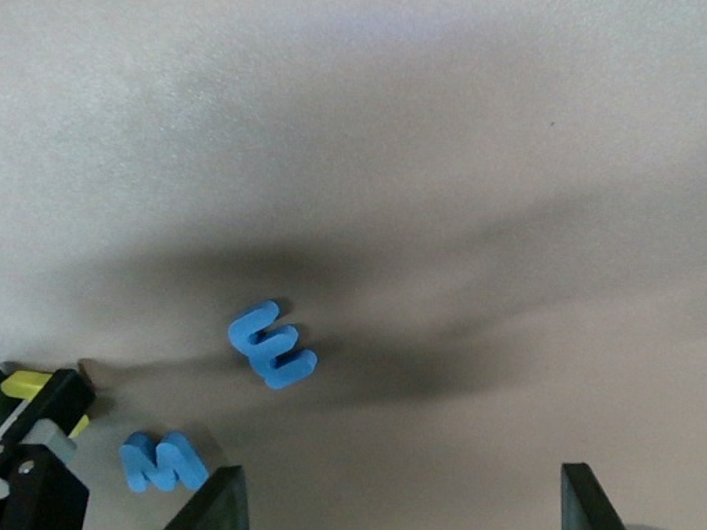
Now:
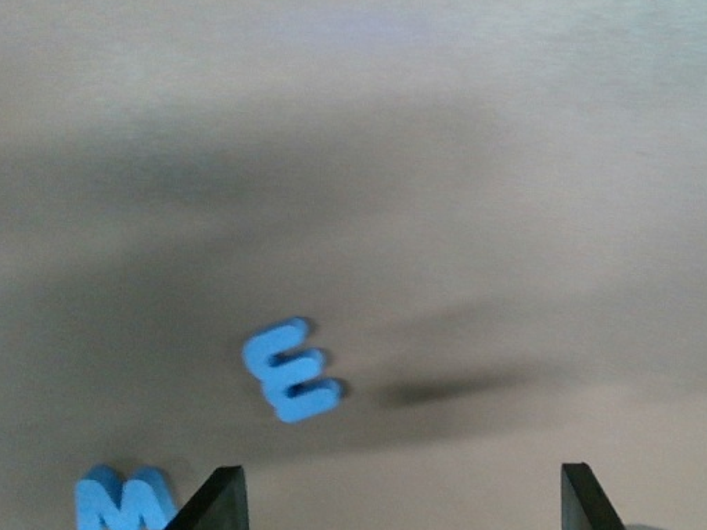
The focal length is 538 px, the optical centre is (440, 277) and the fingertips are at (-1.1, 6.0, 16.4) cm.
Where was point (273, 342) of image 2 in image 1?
[251, 323]
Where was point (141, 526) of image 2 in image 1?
[177, 480]
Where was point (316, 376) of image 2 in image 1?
[294, 348]
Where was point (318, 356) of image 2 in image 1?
[294, 331]
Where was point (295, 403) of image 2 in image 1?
[279, 372]
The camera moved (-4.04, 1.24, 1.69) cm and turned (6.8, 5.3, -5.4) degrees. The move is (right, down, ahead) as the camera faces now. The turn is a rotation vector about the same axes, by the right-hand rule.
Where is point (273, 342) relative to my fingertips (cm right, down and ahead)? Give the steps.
Same point in image 1: (251, 323)
Lens distortion: small
With the camera's turn undone = (251, 323) rotated by (-6.8, -5.3, 5.4) degrees = (183, 370)
Parallax in x = 183 − 273 = -90 px
Pixels from centre = 183 − 440 = -257 px
Depth = (focal length × move right − pixels from centre × move ahead) / parallax = (538 × (-4.04) − (-257) × 1.69) / (-90) = (-2173.52 − (-434.33)) / (-90) = -1739.19 / (-90) = 19.3 cm
Right of the camera = (x − centre x) × depth / focal length = (273 − 440) × 19.3 / 538 = -6.0 cm
Down from the camera = (y − centre y) × depth / focal length = (342 − 277) × 19.3 / 538 = 2.3 cm
From the fingertips = (right, down, depth) − fingertips = (-6.0, 2.3, 19.3) − (-1.1, 6.0, 16.4) = (-4.9, -3.7, 2.9) cm
Between the fingers? no
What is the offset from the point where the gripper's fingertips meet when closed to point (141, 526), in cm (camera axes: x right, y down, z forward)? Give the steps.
Same point in image 1: (177, 480)
Lens distortion: small
With the camera's turn undone = (177, 480) rotated by (-6.8, -5.3, 5.4) degrees = (72, 539)
Parallax in x = 72 − 141 = -69 px
Pixels from centre = 72 − 440 = -368 px
Depth = (focal length × move right − pixels from centre × move ahead) / parallax = (538 × (-4.04) − (-368) × 1.69) / (-69) = (-2173.52 − (-621.92)) / (-69) = -1551.6 / (-69) = 22.5 cm
Right of the camera ≈ -12.7 cm
Down from the camera ≈ 10.6 cm
From the fingertips = (right, down, depth) − fingertips = (-12.7, 10.6, 22.5) − (-1.1, 6.0, 16.4) = (-11.6, 4.6, 6.1) cm
Between the fingers? no
